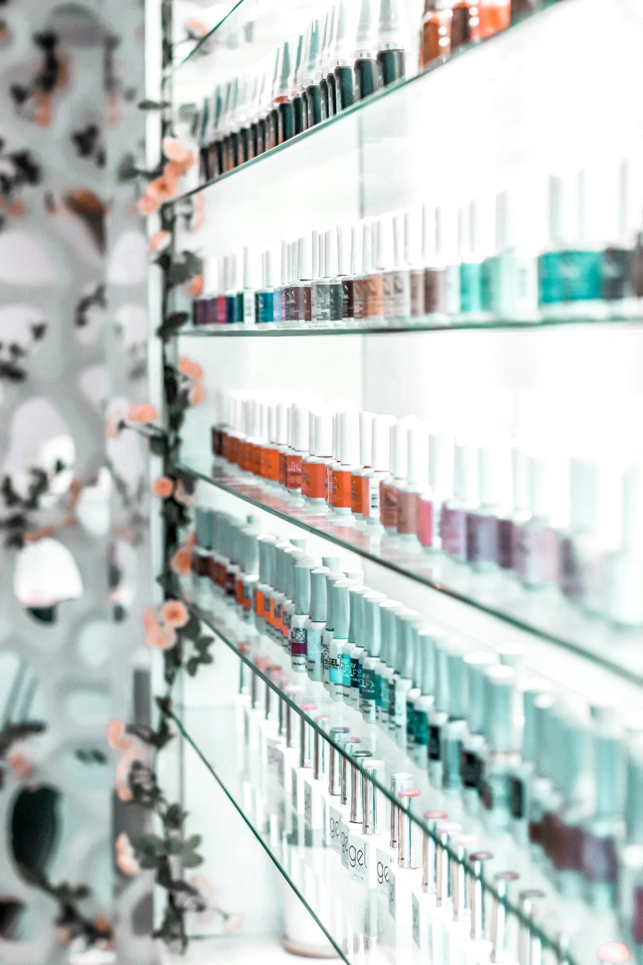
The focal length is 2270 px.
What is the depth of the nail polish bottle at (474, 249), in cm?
165.5
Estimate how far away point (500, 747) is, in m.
1.651
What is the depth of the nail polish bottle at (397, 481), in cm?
178.9
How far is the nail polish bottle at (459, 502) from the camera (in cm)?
167.7
